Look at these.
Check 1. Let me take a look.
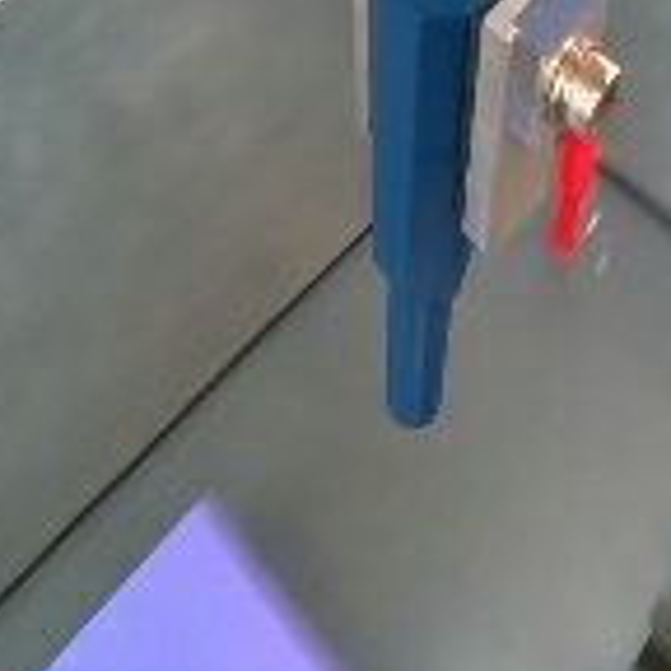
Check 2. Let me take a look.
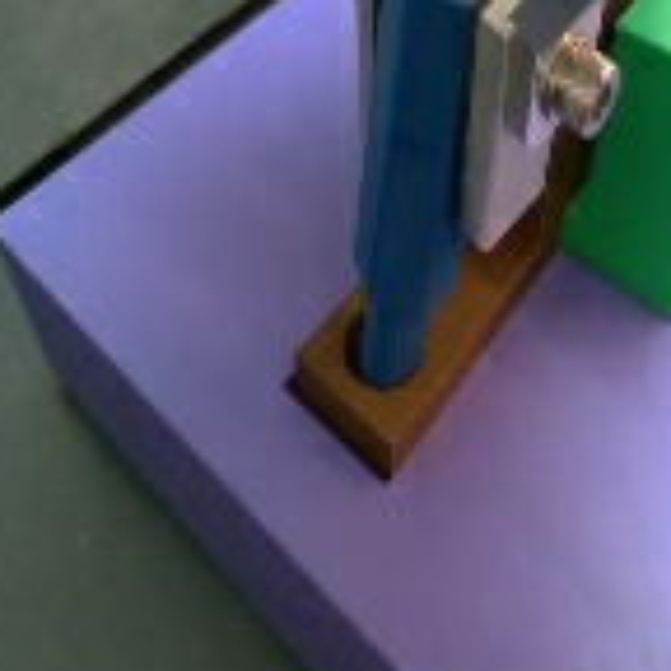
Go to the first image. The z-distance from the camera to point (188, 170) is 468 mm.
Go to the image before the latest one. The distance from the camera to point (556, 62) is 109 mm.
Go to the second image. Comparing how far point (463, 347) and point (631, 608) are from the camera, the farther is point (463, 347).
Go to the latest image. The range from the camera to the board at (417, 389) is 166 mm.
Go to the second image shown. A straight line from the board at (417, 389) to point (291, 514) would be 35 mm long.
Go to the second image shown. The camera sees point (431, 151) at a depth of 128 mm.
